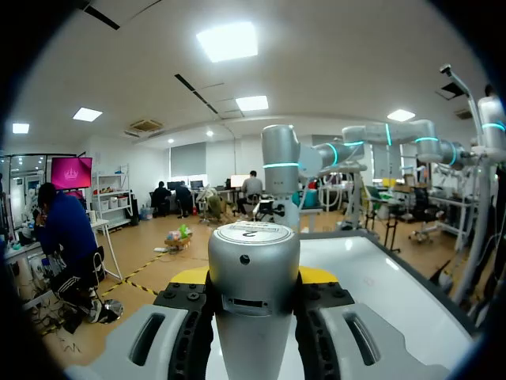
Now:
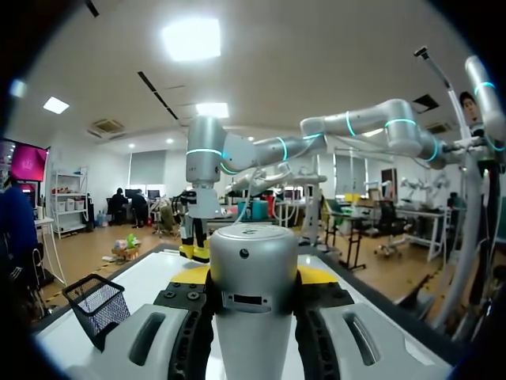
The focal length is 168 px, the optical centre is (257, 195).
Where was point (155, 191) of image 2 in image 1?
[198, 182]
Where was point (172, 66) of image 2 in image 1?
[210, 66]
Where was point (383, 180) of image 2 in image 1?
[418, 166]
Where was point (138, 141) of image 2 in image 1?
[178, 136]
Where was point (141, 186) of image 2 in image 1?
[183, 178]
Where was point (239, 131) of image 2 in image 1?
[279, 120]
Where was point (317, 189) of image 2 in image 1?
[358, 177]
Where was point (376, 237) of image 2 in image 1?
[411, 222]
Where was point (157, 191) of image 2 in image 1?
[200, 182]
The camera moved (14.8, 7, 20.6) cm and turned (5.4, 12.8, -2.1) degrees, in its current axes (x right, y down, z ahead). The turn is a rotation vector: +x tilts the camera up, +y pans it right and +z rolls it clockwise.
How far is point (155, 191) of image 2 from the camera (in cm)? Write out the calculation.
Same point in image 1: (198, 182)
Lens distortion: too large to triangulate
Estimated depth ≈ 455.0 cm
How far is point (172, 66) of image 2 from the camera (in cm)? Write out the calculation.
Same point in image 1: (210, 66)
Lens distortion: too large to triangulate
Estimated depth ≈ 147.4 cm
